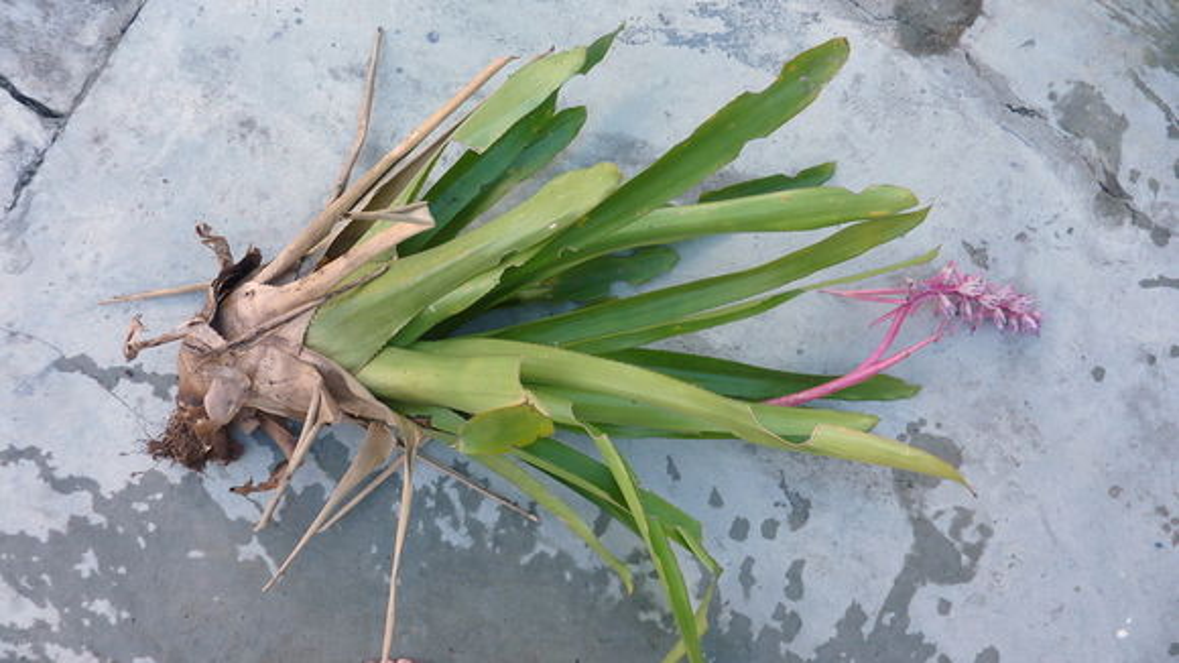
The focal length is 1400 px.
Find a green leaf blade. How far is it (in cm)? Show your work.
Location: (773, 184)
Edges: (700, 198), (834, 171)
Apparent size = √((834 - 700)² + (198 - 171)²) = 137 px
Actual size ≈ 8.1 cm
Depth = focal length × actual size / apparent size = 1400 × 8.1 / 137 = 82.8 cm
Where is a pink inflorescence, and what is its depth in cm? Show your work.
Location: (950, 310)
Edges: (767, 401), (1011, 287)
Apparent size = √((1011 - 767)² + (401 - 287)²) = 269 px
Actual size ≈ 16.1 cm
Depth = focal length × actual size / apparent size = 1400 × 16.1 / 269 = 83.8 cm
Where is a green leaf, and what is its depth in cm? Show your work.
Location: (706, 287)
Edges: (494, 336), (925, 214)
Apparent size = √((925 - 494)² + (336 - 214)²) = 448 px
Actual size ≈ 24.5 cm
Depth = focal length × actual size / apparent size = 1400 × 24.5 / 448 = 76.6 cm
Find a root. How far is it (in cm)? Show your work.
Location: (194, 442)
Edges: (149, 440), (242, 450)
Apparent size = √((242 - 149)² + (450 - 440)²) = 94 px
Actual size ≈ 5.5 cm
Depth = focal length × actual size / apparent size = 1400 × 5.5 / 94 = 81.9 cm
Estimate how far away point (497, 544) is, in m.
0.854
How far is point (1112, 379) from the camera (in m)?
0.891
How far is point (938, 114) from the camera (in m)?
0.906
